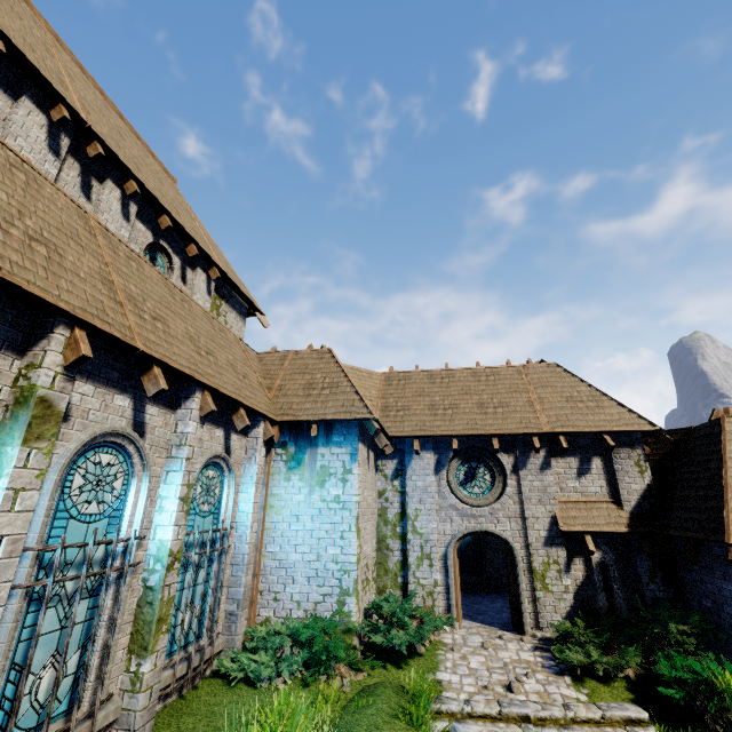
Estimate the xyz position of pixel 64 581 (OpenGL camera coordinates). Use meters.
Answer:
(-4.07, -2.91, -4.94)

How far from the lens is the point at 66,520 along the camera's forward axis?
5.31m

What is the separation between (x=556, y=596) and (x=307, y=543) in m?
7.64

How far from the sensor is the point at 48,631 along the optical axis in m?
4.98

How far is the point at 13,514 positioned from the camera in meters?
4.20

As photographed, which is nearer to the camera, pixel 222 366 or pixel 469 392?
pixel 222 366

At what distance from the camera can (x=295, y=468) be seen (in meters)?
10.9

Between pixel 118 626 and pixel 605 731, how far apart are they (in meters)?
9.34

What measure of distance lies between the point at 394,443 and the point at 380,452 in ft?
2.01

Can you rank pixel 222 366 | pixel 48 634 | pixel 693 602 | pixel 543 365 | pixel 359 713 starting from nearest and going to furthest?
pixel 48 634, pixel 359 713, pixel 222 366, pixel 693 602, pixel 543 365

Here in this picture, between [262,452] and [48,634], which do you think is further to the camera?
[262,452]

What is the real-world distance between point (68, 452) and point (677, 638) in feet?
43.3

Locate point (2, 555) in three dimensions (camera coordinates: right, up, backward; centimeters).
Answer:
(-405, -211, -408)

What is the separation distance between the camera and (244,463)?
1002cm

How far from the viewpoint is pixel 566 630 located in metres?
9.72

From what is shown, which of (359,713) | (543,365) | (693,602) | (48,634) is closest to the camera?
(48,634)

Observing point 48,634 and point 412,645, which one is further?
point 412,645

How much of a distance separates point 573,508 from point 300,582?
8731 mm

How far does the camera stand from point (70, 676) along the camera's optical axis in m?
5.24

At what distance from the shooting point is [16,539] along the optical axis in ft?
13.9

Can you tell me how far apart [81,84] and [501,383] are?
17.1 m

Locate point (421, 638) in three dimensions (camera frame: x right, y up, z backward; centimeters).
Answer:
(137, -676, -907)

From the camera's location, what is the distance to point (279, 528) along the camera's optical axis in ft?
34.2
